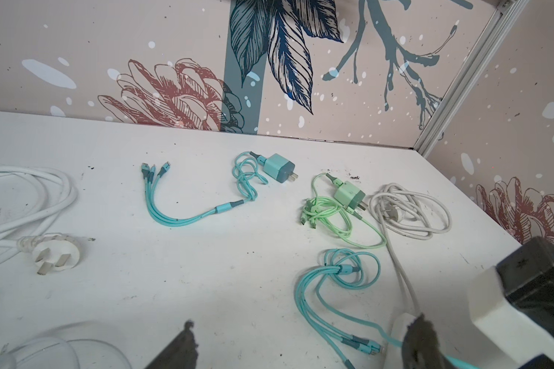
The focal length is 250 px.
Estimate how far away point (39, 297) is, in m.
0.227
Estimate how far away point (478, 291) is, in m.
0.129
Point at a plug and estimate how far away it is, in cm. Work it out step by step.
Pixel: (280, 167)
Endpoints: (259, 154), (295, 179)
Apparent span = sqrt((295 - 259)^2 + (179 - 154)^2) = 44 px
Real span ≈ 8.0 cm
Depth = focal length * real span / apparent span = 250 * 8.0 / 44 = 45.5 cm
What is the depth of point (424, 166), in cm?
72.4
